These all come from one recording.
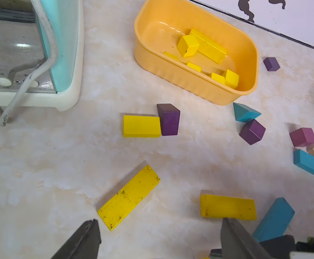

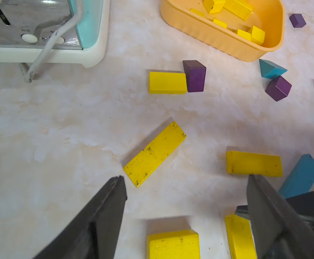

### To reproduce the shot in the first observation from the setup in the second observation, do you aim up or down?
Up

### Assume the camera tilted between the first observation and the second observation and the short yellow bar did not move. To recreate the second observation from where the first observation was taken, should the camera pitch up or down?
Down

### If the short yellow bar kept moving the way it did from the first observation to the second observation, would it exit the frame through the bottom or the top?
The top

